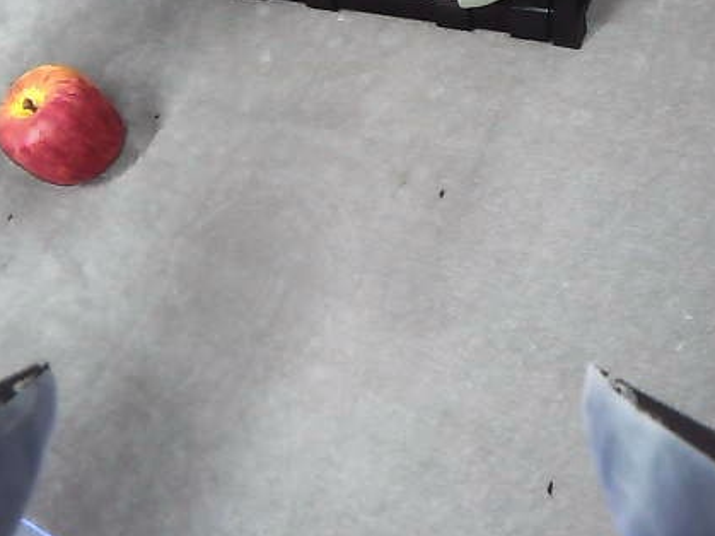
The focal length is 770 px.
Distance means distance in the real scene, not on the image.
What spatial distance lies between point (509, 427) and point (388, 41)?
0.253 meters

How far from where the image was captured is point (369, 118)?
0.463 m

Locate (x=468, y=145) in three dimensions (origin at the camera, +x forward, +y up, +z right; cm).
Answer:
(43.5, 6.9, 6.3)

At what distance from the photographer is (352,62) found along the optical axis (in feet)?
1.592

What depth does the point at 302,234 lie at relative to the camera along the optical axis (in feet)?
1.450

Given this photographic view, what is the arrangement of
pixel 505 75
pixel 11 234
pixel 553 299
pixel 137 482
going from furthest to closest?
pixel 11 234 > pixel 505 75 > pixel 137 482 > pixel 553 299

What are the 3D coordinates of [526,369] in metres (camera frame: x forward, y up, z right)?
(0.376, -0.049, 0.081)

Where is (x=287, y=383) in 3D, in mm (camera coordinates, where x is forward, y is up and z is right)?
(408, -61, -37)

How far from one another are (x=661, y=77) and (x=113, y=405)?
0.351 m

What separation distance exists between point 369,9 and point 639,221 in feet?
0.734

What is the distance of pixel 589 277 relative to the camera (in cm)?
38.5

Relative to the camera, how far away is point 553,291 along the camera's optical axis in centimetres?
38.7

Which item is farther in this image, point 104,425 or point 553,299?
point 104,425

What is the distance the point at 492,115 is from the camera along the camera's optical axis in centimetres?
43.9

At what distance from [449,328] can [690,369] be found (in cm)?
11.1

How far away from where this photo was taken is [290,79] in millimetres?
495

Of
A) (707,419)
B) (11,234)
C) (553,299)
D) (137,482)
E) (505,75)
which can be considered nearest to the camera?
(707,419)

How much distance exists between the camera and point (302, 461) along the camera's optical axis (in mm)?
389

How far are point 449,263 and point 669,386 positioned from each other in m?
0.120

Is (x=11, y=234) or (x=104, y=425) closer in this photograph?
(x=104, y=425)

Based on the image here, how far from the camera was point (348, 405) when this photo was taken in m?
0.394

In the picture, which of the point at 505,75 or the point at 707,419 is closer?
the point at 707,419

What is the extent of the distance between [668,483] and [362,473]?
0.915 ft
